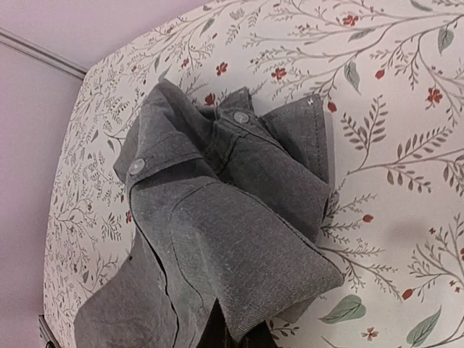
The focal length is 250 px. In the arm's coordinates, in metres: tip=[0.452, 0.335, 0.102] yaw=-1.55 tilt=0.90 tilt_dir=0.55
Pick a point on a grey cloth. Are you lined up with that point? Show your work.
Grey cloth: pixel (214, 239)
Spot straight below the gripper: (302, 274)
Gap right in the image ≈ -0.009 m
Gap up in the image ≈ 0.026 m
Image right, in the arm's axes = (cos(yaw), sin(yaw)) = (cos(-1.55), sin(-1.55)) = (0.021, -1.000)
Image up, in the arm's axes = (-sin(yaw), cos(yaw)) = (1.000, 0.021)
Move = gap right · image right + gap up · image up = -0.009 · (0.021, -1.000) + 0.026 · (1.000, 0.021) = (0.026, 0.010) m
Goal = tip + move = (0.452, 0.335) + (0.026, 0.010) = (0.478, 0.345) m
Length of the move = √(0.026² + 0.010²) = 0.028 m
Lined up (within 0.02 m)? 0.028 ≥ 0.02, so no
